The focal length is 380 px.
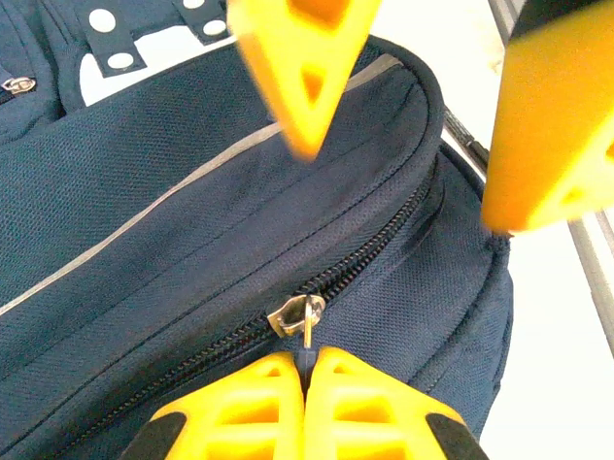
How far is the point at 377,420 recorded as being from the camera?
73 mm

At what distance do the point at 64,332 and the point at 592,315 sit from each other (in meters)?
0.276

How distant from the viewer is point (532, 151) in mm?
94

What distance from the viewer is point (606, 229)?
0.269 m

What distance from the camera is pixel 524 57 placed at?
10.6cm

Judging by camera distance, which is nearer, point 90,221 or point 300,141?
point 300,141

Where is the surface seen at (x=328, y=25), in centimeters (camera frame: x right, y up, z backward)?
(0.4, 3.6, -6.7)

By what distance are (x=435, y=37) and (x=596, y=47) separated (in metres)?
0.360

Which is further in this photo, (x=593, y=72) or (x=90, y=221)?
(x=90, y=221)

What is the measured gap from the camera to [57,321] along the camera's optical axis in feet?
0.394

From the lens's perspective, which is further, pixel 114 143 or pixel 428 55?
pixel 428 55

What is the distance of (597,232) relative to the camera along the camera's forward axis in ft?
0.877

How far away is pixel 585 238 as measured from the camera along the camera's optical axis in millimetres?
264

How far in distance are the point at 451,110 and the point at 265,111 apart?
226 mm

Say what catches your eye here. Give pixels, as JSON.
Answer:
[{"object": "metal zipper slider", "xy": [293, 313]}]

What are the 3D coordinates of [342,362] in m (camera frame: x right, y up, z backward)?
(0.008, -0.029, -0.083)

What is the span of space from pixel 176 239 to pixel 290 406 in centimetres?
8.6

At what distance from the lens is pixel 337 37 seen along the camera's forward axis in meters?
0.067
